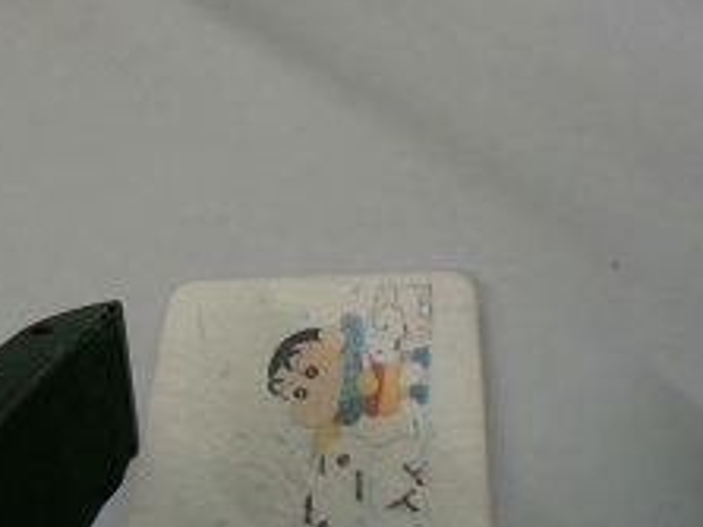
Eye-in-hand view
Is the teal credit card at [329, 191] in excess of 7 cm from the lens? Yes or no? no teal credit card visible
